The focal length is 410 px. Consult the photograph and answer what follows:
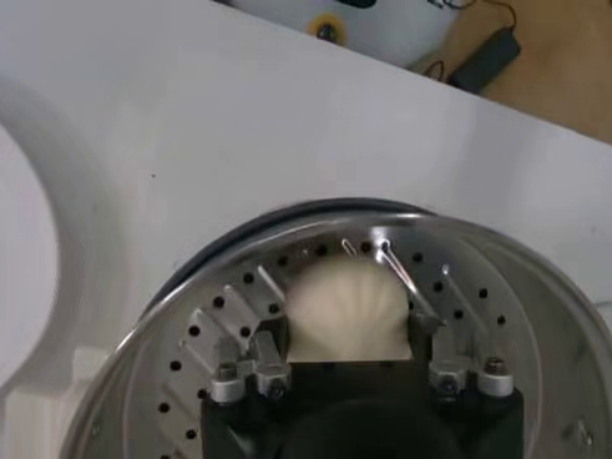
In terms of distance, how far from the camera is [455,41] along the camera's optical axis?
1.097 meters

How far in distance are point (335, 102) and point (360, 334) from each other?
243mm

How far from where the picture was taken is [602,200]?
0.421m

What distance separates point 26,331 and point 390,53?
0.856 metres

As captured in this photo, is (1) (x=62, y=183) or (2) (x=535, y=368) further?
(1) (x=62, y=183)

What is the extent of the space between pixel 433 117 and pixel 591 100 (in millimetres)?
1088

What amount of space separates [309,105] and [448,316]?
0.747 feet

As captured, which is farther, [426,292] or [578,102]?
[578,102]

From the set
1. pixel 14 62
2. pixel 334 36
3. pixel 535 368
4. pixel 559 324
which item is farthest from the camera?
pixel 334 36

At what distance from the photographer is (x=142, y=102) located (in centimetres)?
37.3

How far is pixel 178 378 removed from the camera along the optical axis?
0.847 ft

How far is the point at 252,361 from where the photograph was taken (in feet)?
0.524

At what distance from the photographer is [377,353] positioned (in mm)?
216

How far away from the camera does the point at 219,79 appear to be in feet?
1.230

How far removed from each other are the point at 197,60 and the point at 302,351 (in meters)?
0.277

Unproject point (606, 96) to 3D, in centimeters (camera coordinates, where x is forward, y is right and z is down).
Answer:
(115.7, 90.0, -39.8)

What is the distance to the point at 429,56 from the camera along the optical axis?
3.588 feet

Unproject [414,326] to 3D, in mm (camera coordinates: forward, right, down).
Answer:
(214, 58, 51)

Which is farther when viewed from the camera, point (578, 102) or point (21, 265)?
point (578, 102)

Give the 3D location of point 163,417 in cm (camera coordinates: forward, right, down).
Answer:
(26.0, -8.8, 11.7)

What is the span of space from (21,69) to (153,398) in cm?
29.6

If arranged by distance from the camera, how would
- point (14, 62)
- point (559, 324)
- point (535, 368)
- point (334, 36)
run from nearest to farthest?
point (559, 324), point (535, 368), point (14, 62), point (334, 36)

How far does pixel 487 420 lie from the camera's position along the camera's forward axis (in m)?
0.123
